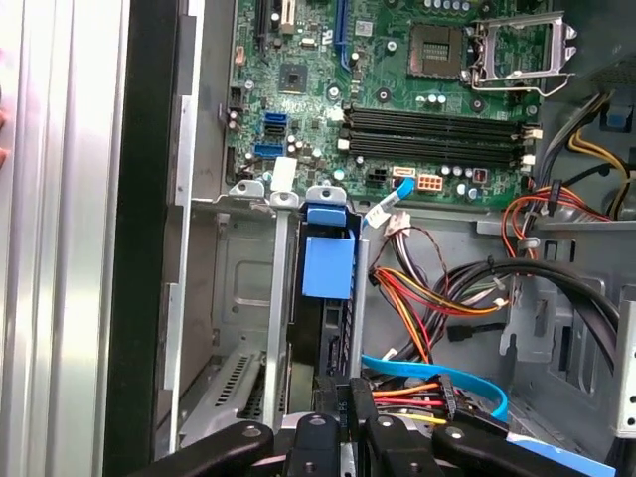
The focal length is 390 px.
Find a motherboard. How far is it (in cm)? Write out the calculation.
Position in the image: (354, 88)
Edges: (229, 93), (538, 105)
Size in the image = sqrt((538 - 229)**2 + (105 - 93)**2) = 309 px
Actual size ~ 24.4 cm
Depth = focal length * actual size / size in the image = 390 * 24.4 / 309 = 30.8 cm
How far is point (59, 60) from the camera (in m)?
0.321
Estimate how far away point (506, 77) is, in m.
0.298
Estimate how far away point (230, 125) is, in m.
0.297
